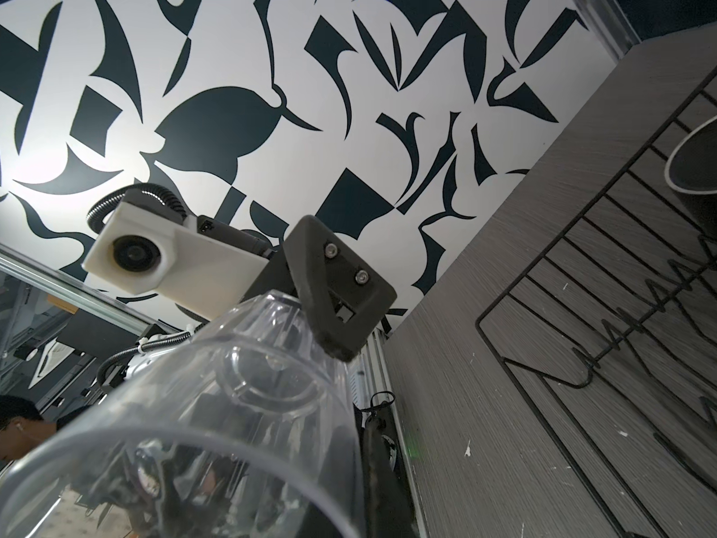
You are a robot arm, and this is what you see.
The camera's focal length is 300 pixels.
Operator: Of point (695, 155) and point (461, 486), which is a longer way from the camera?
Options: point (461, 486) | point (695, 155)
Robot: point (461, 486)
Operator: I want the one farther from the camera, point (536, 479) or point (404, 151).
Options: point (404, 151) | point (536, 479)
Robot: point (404, 151)
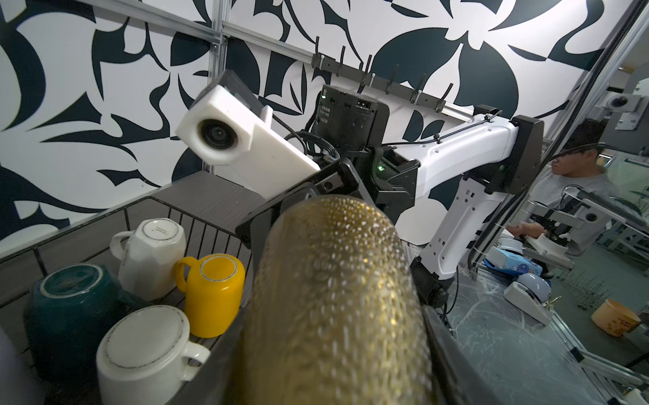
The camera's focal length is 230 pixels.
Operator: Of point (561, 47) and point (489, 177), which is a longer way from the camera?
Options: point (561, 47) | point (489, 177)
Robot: point (561, 47)
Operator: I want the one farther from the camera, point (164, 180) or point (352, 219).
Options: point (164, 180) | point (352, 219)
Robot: point (164, 180)
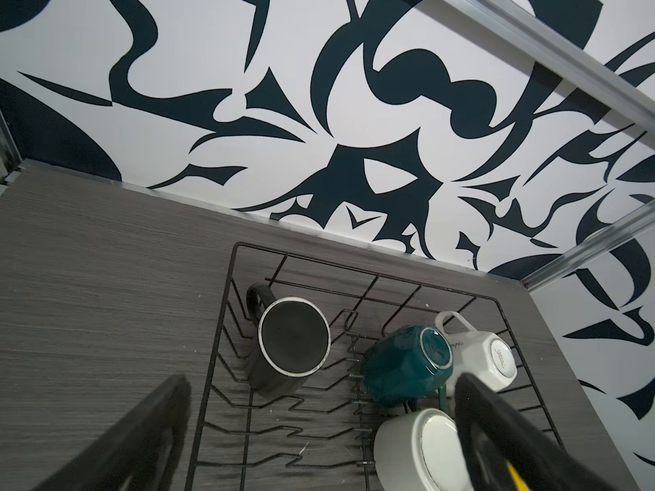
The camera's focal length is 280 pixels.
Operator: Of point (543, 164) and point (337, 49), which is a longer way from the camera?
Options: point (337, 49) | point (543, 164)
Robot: point (543, 164)
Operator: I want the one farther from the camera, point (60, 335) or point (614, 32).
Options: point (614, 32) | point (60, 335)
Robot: point (614, 32)
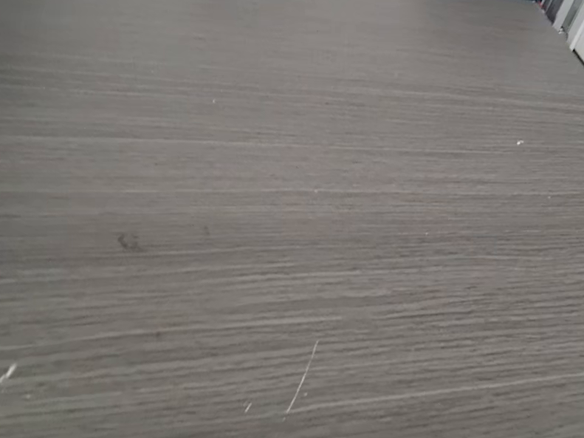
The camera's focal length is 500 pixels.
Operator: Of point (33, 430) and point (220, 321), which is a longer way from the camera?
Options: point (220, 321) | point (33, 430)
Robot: point (220, 321)
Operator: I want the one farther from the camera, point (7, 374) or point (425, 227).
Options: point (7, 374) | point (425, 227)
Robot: point (425, 227)
